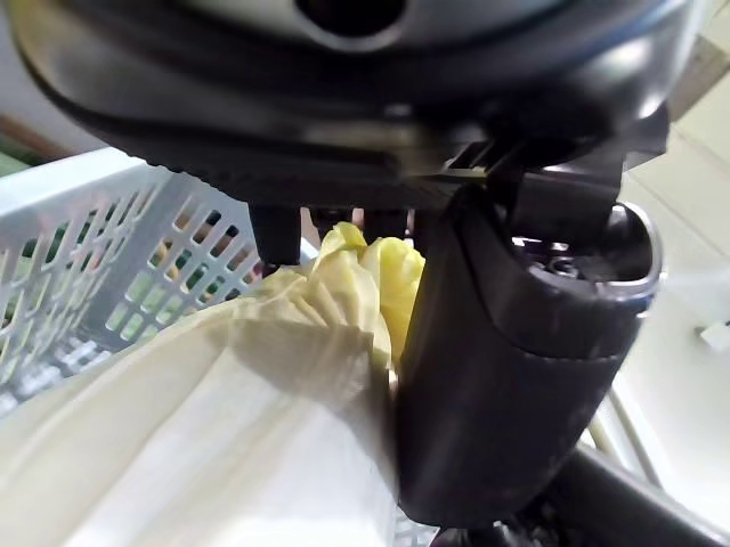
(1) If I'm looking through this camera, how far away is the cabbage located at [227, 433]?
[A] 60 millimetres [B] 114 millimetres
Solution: A
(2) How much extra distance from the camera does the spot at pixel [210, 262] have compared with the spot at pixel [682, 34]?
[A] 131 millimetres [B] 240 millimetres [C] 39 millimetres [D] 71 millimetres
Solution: B
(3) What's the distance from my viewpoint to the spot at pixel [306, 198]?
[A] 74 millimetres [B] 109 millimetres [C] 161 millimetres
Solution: A
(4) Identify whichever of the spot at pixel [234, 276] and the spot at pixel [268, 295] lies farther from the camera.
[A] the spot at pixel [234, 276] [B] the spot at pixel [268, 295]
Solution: A
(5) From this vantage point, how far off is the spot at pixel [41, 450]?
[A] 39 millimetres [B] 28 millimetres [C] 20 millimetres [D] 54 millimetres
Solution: D
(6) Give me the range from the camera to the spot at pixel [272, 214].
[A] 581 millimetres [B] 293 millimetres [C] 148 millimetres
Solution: C
